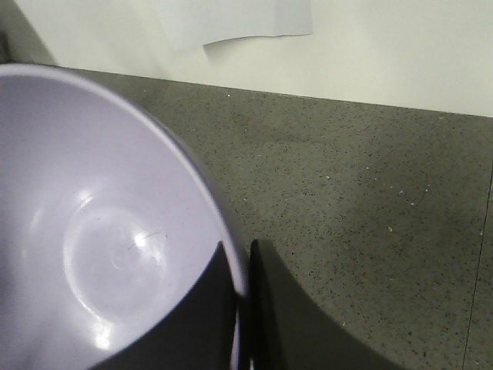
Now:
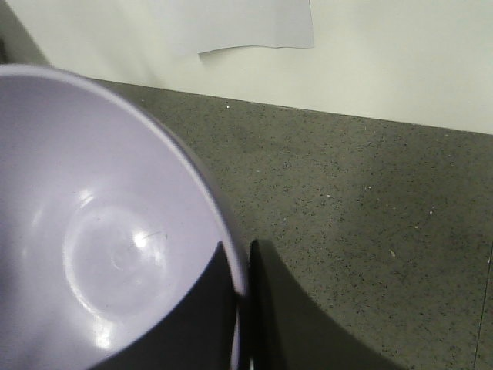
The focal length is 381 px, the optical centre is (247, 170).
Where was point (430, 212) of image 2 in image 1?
[426, 190]
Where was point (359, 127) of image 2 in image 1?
[357, 112]
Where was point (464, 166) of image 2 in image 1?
[457, 147]
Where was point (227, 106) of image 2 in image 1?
[228, 95]
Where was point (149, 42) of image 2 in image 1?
[152, 33]
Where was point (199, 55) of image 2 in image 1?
[202, 46]
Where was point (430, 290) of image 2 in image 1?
[426, 262]
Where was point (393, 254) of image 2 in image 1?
[390, 229]
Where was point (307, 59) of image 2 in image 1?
[306, 46]
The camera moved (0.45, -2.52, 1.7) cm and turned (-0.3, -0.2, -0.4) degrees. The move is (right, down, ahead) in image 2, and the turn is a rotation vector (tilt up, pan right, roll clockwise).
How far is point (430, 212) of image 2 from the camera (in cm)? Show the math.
Match in image 1: (426, 190)
Lens distortion: small
Corrected for the turn = (426, 190) rotated by (0.3, 0.2, 0.4) degrees = (427, 189)
Disparity in y = 189 - 212 = -23 px
Pixels from centre = 189 - 170 = 19 px
Depth = (focal length · move down - pixels from centre · move ahead) / disparity = (381 · (-2.52) - 19 · 1.7) / (-23) = (-960.12 - 32.3) / (-23) = -992.42 / (-23) = 43.1 cm
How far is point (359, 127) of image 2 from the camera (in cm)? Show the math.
Match in image 1: (357, 112)
Lens distortion: small
Corrected for the turn = (357, 112) rotated by (0.3, 0.2, 0.4) degrees = (359, 111)
Disparity in y = 111 - 127 = -16 px
Pixels from centre = 111 - 170 = -59 px
Depth = (focal length · move down - pixels from centre · move ahead) / disparity = (381 · (-2.52) - (-59) · 1.7) / (-16) = (-960.12 - (-100.3)) / (-16) = -859.82 / (-16) = 53.7 cm
